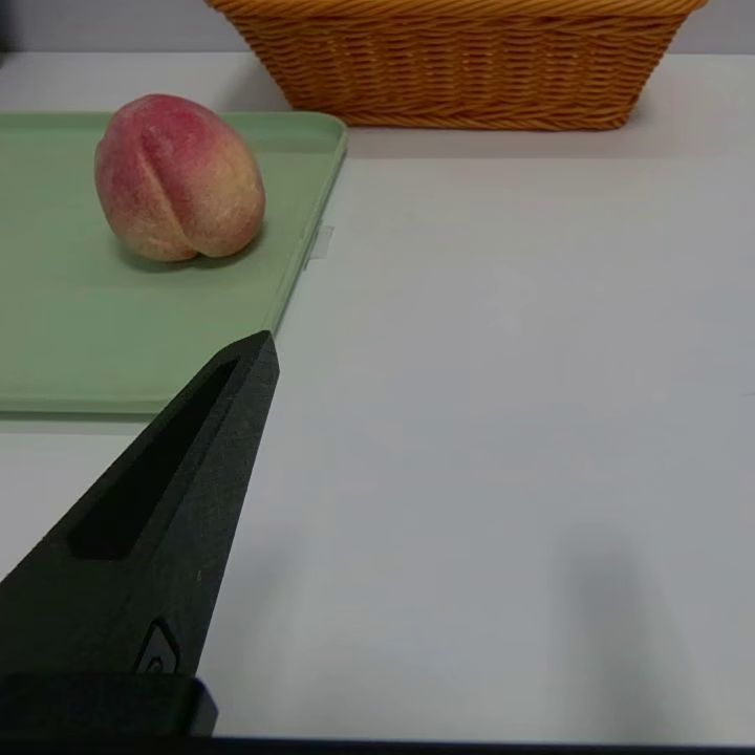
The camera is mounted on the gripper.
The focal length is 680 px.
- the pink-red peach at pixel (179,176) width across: 7cm
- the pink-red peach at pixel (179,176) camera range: 29cm
